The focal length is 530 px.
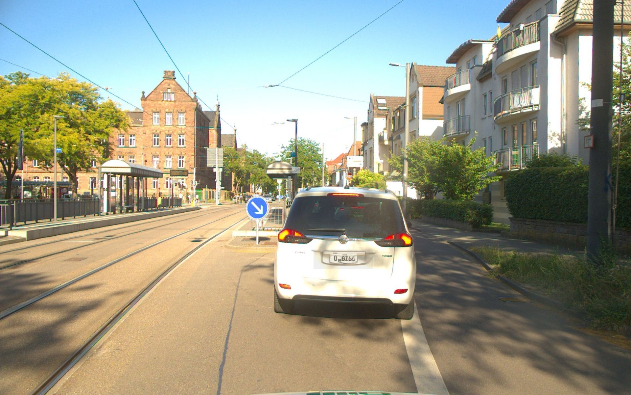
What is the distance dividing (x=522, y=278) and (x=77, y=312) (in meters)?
7.54

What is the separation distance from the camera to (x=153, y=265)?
37.9 ft

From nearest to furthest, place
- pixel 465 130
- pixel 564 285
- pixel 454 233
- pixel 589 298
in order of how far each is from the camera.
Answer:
pixel 589 298, pixel 564 285, pixel 454 233, pixel 465 130

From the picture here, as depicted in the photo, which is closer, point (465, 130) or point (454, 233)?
point (454, 233)

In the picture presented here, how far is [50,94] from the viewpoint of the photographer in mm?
51651

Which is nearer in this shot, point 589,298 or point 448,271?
point 589,298

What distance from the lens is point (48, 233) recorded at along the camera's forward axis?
61.0 feet

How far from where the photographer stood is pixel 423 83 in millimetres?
49916

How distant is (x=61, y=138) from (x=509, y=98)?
41.0m

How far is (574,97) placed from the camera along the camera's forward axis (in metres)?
23.9

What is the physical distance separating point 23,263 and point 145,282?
424 centimetres

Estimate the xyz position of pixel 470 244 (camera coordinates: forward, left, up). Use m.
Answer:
(16.58, -4.68, -1.49)

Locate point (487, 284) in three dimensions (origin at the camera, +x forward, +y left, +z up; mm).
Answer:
(9929, -3128, -1611)

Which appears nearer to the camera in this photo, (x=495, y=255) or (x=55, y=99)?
(x=495, y=255)

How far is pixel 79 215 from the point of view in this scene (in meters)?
27.5

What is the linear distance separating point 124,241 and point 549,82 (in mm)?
19897

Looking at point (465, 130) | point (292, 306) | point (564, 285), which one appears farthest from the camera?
point (465, 130)

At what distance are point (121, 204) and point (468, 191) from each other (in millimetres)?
21876

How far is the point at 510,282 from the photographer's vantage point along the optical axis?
10105mm

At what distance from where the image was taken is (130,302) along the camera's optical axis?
7725mm

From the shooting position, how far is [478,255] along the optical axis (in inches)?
554

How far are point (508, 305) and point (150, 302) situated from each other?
5.24 meters

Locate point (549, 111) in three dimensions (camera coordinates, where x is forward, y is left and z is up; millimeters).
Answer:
(24949, -10762, 3724)
